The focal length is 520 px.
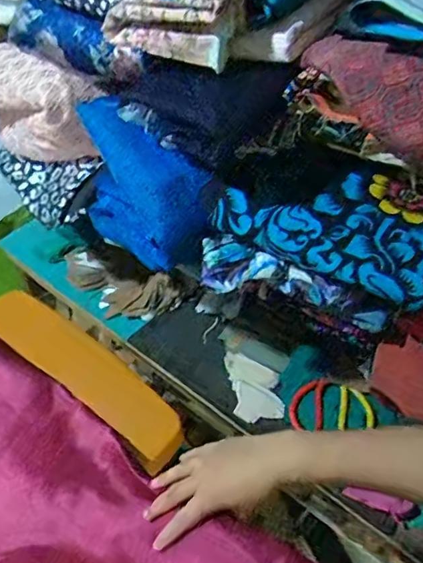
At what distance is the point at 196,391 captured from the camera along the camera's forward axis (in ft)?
3.028

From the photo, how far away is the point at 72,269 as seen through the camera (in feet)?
3.752

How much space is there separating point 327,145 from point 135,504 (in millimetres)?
444

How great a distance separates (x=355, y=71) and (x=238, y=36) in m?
0.148

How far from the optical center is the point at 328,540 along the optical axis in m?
1.191

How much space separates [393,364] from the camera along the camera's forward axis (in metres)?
0.821

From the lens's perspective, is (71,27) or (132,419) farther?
(132,419)

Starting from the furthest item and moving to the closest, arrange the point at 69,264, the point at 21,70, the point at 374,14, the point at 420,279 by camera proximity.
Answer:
the point at 69,264 → the point at 21,70 → the point at 420,279 → the point at 374,14

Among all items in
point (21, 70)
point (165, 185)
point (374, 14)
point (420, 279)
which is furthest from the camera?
point (21, 70)

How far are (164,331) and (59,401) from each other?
264 mm

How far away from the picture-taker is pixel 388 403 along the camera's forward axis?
2.713 feet

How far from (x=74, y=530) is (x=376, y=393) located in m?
0.489

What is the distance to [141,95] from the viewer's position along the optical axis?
2.282ft

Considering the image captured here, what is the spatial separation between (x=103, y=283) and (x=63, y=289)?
9.2 centimetres

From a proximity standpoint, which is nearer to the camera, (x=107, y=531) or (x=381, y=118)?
(x=381, y=118)

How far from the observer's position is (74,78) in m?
0.802

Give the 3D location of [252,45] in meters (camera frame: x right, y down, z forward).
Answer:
(0.043, -0.248, 0.531)

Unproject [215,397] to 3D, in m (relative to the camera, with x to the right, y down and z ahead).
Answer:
(0.006, 0.194, 0.882)

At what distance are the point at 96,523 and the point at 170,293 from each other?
527mm

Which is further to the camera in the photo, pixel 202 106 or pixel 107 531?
pixel 202 106

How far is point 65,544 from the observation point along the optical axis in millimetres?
572

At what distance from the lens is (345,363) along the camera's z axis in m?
0.854

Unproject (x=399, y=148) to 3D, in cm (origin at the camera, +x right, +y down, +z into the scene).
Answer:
(16.5, -11.8, 45.5)
